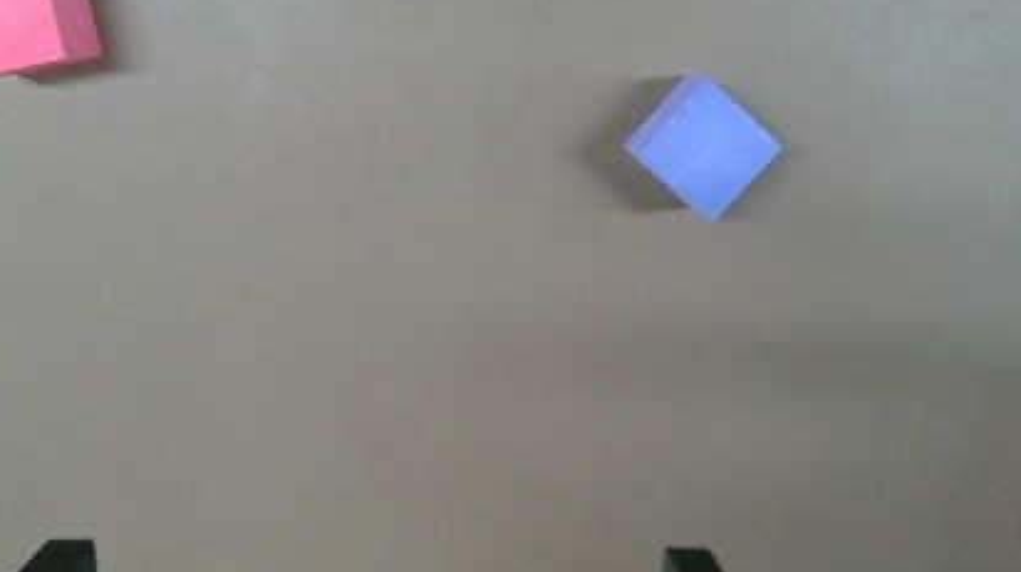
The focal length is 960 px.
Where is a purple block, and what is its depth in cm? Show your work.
Location: (700, 142)
Edges: (660, 106), (747, 185)
Span in the image = √((747 - 660)² + (185 - 106)²) = 118 px
True span ≈ 6.7 cm
Depth = focal length × true span / span in the image = 960 × 6.7 / 118 = 54.5 cm
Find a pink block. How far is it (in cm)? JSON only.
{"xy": [23, 11], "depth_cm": 55.3}
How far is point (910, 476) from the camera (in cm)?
64.5
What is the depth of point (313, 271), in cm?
63.0
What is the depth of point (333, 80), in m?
0.606
